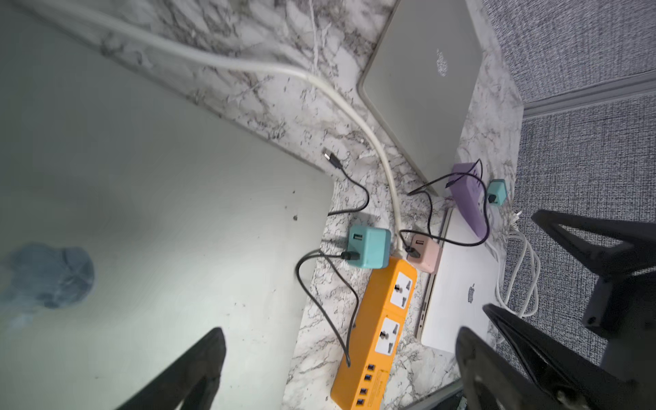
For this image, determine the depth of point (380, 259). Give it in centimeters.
Relative to the camera, point (380, 259) sits at a depth of 23.3cm.

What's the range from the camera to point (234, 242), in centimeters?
Point (234, 242) has a depth from the camera of 15.8cm.

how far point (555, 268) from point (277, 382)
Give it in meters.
Point (555, 268) and point (277, 382) sit about 0.773m from each other.

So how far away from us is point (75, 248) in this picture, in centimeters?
The range from the camera to point (75, 248) is 11.1cm.

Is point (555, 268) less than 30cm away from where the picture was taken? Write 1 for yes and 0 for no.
0

